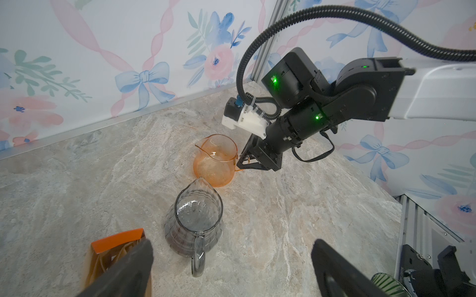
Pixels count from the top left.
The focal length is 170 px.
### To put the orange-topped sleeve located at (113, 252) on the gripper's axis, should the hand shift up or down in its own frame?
down

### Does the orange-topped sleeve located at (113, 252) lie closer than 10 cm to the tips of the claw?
no

